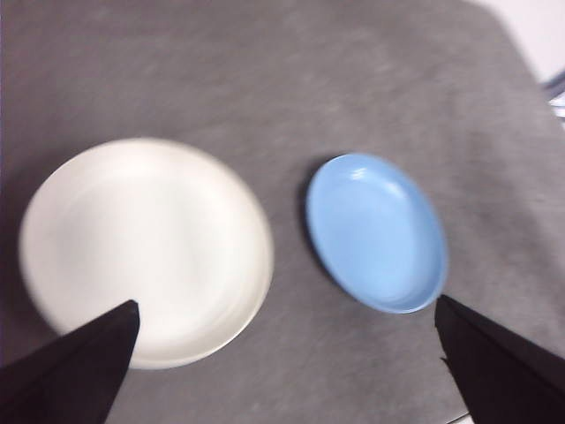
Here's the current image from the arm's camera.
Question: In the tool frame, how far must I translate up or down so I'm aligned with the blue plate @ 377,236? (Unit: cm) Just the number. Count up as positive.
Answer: -12.9

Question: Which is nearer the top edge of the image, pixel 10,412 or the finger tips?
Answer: the finger tips

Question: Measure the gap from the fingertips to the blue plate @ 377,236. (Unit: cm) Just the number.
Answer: 38.4

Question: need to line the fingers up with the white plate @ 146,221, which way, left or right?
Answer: left

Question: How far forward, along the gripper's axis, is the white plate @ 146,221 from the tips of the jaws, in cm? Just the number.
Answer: 23.8

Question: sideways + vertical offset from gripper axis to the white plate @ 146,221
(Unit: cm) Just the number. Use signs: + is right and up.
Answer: [-13.2, -6.6]

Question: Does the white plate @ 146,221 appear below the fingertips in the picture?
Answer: no

